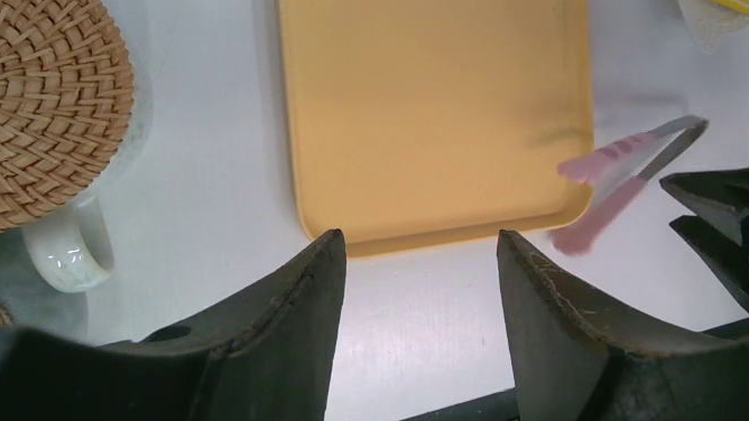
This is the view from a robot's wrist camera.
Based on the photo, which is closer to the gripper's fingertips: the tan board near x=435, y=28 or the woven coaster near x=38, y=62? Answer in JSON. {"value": "woven coaster"}
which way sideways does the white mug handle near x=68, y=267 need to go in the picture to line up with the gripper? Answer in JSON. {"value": "right"}
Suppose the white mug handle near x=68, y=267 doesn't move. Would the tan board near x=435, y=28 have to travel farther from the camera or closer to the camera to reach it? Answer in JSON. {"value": "closer"}
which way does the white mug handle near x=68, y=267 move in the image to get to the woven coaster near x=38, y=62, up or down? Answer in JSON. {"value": "up"}
